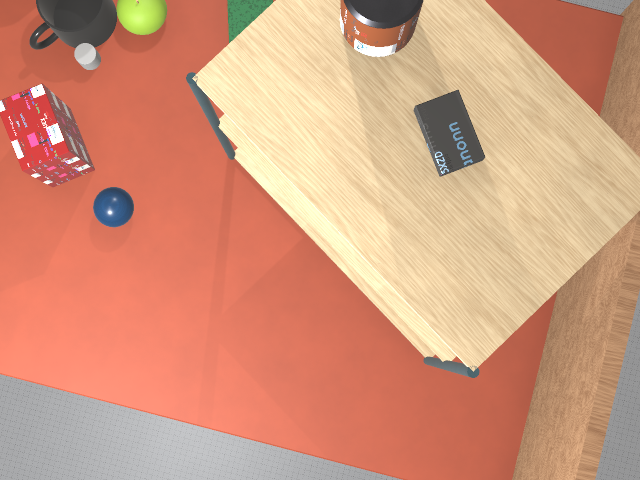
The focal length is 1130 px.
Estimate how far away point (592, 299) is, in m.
1.329
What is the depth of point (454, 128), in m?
1.067
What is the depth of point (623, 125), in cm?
140.3
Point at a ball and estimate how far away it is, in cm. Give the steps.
Position in the image: (113, 207)
Opposite edges: (93, 207), (133, 207)
Size in pixels = 133 - 93 = 40 px
Actual size: about 5.3 cm
Distance from the camera = focal length * actual size / size in pixels = 1130 * 5.3 / 40 = 149.7 cm
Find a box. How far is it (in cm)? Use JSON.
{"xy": [45, 136], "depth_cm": 141.0}
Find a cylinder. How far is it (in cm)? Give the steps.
Position in the image: (87, 56)
Opposite edges: (78, 45), (96, 67)
Size in pixels = sqrt((96 - 78)^2 + (67 - 45)^2) = 28 px
Actual size: about 3.9 cm
Distance from the camera = focal length * actual size / size in pixels = 1130 * 3.9 / 28 = 157.4 cm
